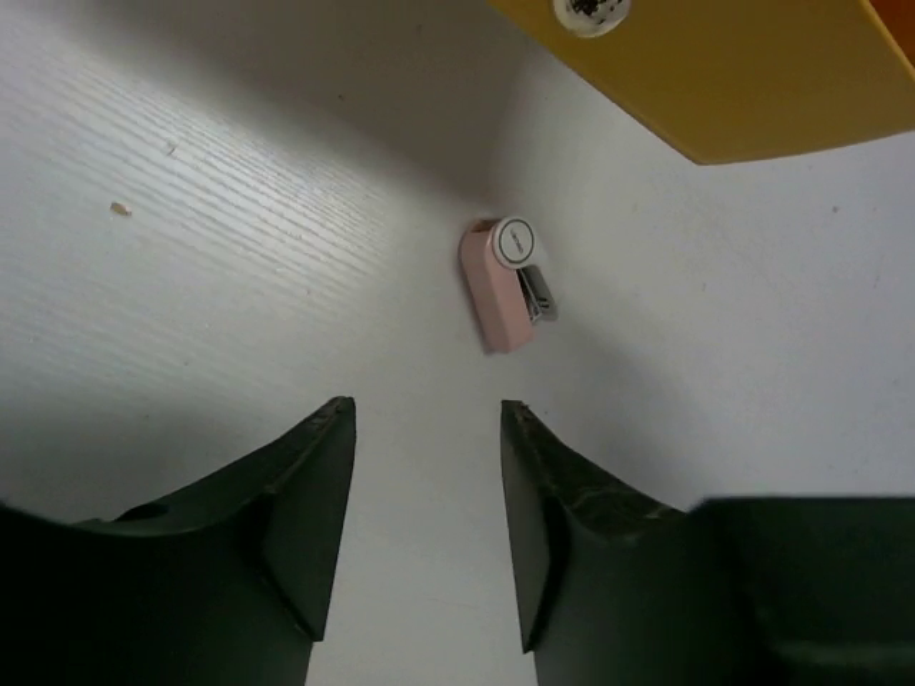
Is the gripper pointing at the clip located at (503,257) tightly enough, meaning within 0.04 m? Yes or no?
no
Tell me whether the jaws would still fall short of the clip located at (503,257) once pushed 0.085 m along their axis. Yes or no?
yes
